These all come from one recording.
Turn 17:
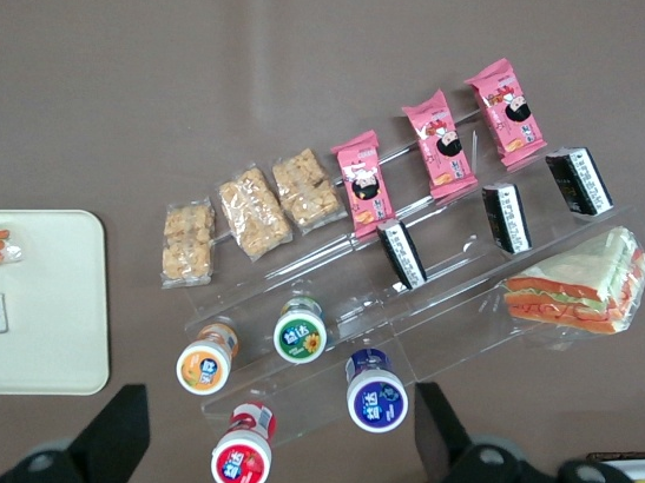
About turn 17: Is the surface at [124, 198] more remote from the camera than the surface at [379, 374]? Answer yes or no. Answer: Yes.
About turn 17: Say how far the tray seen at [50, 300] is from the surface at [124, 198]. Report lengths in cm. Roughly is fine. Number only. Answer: 18
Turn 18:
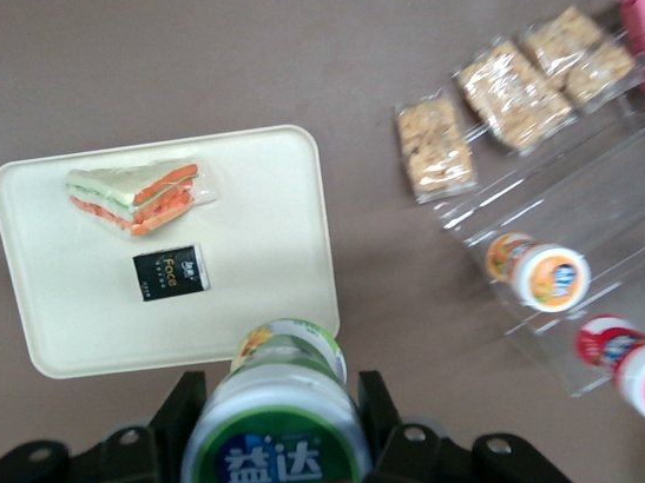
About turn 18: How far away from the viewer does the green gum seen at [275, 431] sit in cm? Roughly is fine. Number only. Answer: 12
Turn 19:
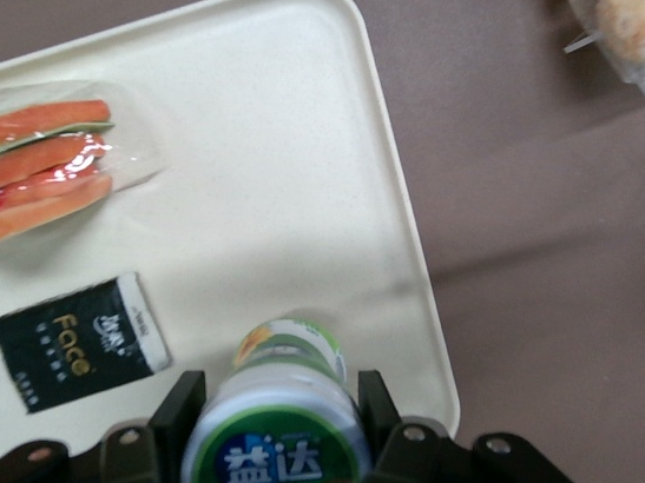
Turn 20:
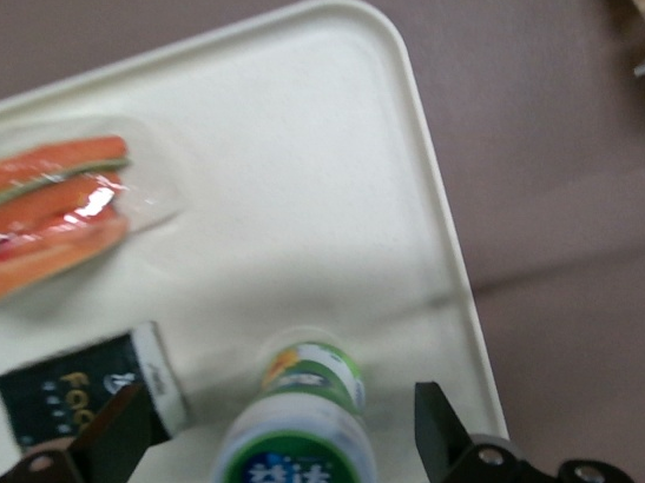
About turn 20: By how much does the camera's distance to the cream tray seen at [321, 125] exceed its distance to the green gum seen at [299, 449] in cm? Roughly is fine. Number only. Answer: 8
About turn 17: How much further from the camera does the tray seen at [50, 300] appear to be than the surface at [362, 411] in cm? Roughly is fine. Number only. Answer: 21
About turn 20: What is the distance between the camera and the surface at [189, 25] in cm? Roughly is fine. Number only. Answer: 22
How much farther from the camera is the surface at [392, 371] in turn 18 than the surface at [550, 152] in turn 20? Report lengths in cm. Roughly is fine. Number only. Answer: 36
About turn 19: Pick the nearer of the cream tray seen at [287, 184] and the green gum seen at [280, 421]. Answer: green gum
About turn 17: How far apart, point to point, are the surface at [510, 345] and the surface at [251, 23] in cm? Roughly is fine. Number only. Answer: 58
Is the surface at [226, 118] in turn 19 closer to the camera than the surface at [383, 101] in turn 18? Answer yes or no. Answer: Yes.
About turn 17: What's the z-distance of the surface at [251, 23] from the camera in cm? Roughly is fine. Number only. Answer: 61
